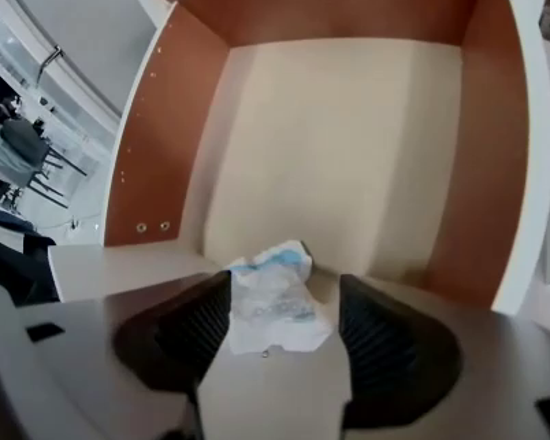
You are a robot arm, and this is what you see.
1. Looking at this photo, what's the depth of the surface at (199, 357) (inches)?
about 3.0 inches
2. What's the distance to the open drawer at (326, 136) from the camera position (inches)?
about 6.6 inches
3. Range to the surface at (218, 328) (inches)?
about 3.6 inches
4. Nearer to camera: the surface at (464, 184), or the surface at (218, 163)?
the surface at (464, 184)
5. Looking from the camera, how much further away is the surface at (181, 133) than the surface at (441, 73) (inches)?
about 4.2 inches
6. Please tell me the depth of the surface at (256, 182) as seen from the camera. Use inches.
about 8.1 inches
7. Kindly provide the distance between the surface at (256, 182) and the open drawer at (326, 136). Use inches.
about 3.2 inches
